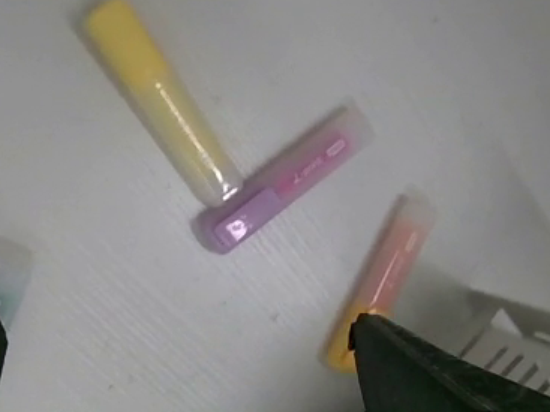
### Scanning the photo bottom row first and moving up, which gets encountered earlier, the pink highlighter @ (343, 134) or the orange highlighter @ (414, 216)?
the orange highlighter

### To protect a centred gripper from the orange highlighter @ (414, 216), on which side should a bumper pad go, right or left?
right

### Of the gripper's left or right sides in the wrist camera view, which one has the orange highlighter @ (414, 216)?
right

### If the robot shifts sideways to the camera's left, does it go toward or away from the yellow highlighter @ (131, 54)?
toward

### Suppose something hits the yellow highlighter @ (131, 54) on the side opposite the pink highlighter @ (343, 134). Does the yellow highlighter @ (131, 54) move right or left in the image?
right

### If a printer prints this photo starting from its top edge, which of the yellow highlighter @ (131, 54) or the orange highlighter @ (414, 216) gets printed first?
the yellow highlighter

